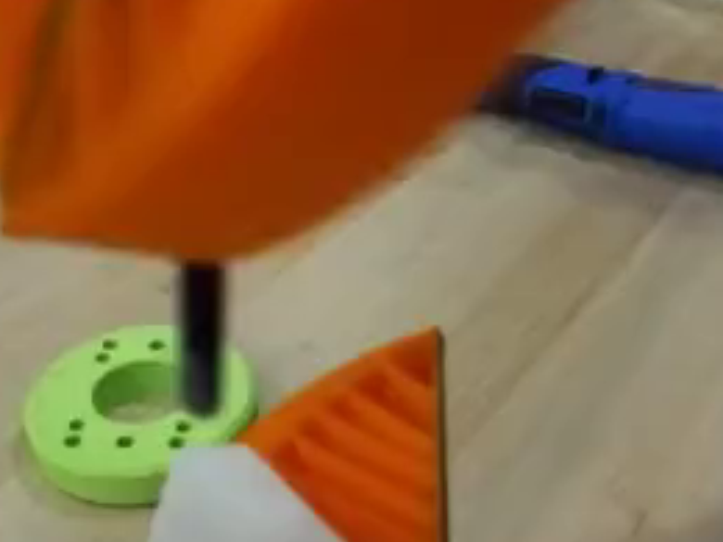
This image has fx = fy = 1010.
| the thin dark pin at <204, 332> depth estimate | 106 millimeters |
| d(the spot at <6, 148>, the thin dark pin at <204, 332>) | 27 millimeters |
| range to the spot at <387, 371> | 187 millimeters |
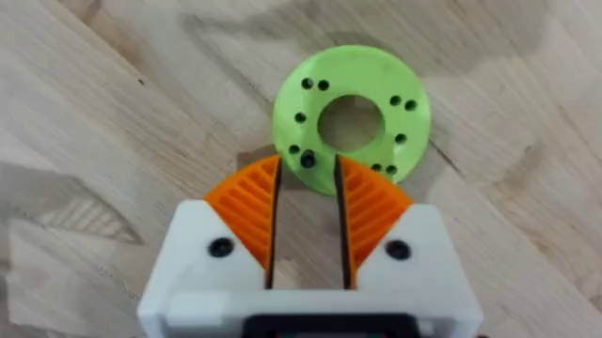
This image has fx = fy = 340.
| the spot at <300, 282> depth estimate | 248 millimeters |
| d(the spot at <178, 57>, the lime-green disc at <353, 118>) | 113 millimeters |
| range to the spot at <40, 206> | 241 millimeters |
